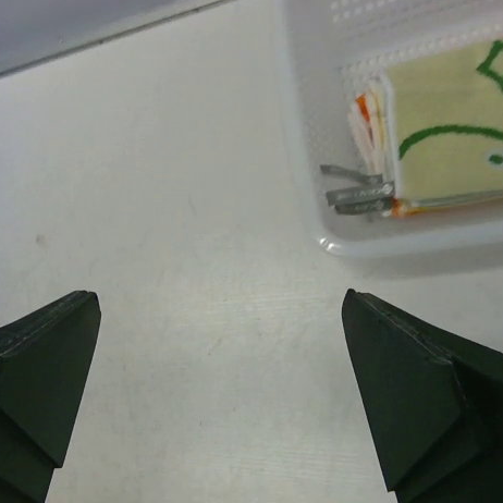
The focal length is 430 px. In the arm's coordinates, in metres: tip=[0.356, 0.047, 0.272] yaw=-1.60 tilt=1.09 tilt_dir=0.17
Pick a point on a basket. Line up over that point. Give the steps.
Basket: at (343, 29)
Spot straight below the gripper: (322, 310)
Gap right in the picture: about 0.036 m
Gap up in the picture: about 0.267 m
Picture right, in the arm's axes = (cos(yaw), sin(yaw)) = (cos(-1.60), sin(-1.60)) = (-0.029, -1.000)
Picture up, in the arm's axes = (-sin(yaw), cos(yaw)) = (1.000, -0.029)
Move = gap right * picture right + gap up * picture up = 0.036 * (-0.029, -1.000) + 0.267 * (1.000, -0.029) = (0.266, -0.044) m
New position = tip + move = (0.356, 0.047) + (0.266, -0.044) = (0.622, 0.003) m
Distance to move = sqrt(0.266^2 + (-0.044)^2) = 0.270 m
Lined up before moving (within 0.02 m)? 0.270 >= 0.02, so no
